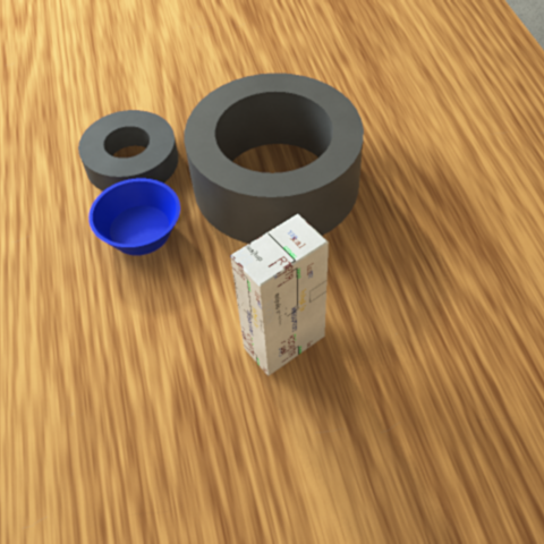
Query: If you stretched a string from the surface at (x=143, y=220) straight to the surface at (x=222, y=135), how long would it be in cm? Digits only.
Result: 7.8
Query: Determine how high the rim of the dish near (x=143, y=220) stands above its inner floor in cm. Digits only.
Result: 1.6
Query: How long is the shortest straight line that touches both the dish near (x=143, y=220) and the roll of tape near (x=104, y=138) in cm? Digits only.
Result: 0.6
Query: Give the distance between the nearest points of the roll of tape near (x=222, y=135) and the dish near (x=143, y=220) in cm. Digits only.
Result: 1.3
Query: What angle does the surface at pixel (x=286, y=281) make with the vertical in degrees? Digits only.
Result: 0
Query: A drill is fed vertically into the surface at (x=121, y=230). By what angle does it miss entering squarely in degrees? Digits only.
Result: 0
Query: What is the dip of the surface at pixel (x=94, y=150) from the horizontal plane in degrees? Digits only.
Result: 0
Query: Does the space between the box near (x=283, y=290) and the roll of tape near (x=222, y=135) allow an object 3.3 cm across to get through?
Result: Yes
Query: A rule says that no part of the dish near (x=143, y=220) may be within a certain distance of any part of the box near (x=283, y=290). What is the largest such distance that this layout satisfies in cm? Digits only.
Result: 8.5
